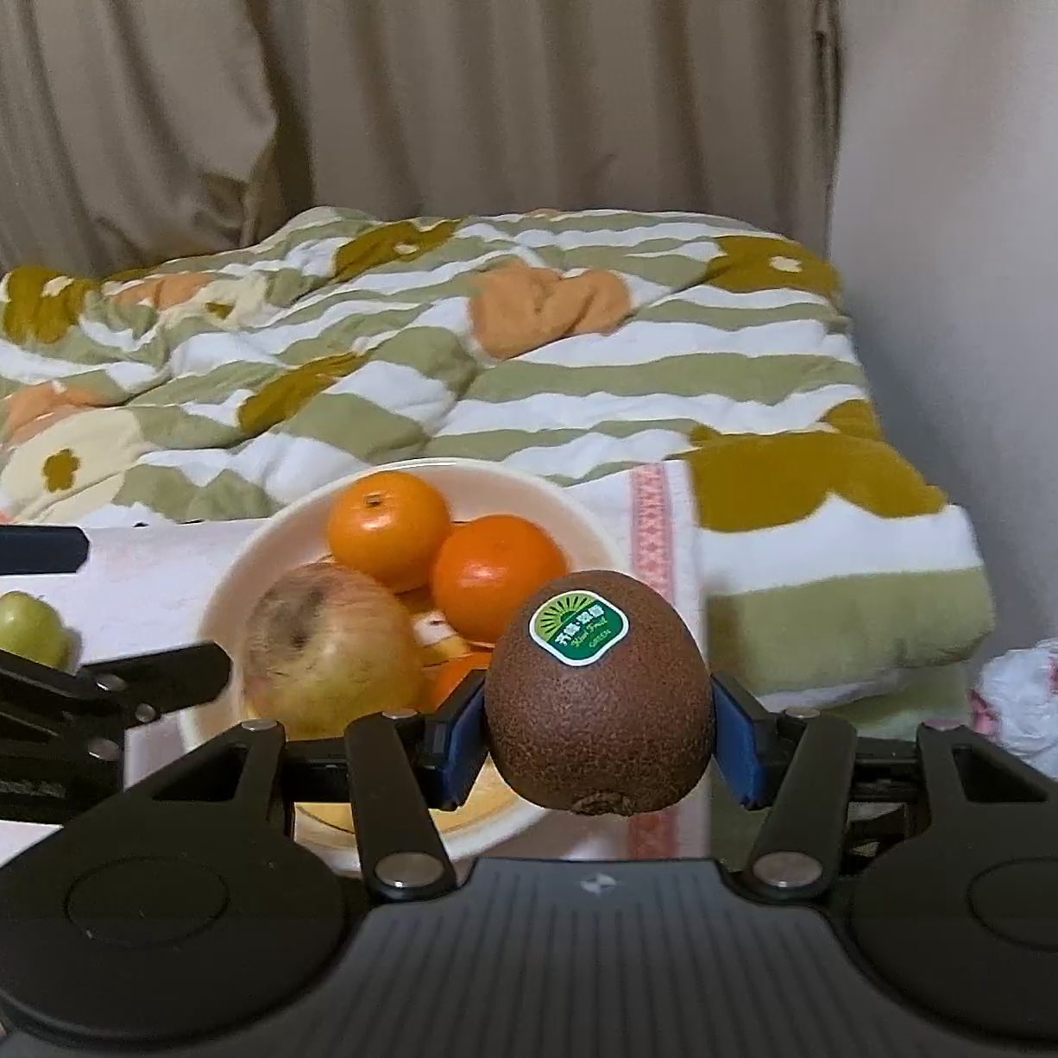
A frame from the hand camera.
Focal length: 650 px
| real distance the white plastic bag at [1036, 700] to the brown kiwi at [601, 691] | 593 mm |
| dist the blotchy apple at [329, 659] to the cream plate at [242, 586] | 108 mm |
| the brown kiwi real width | 44 mm |
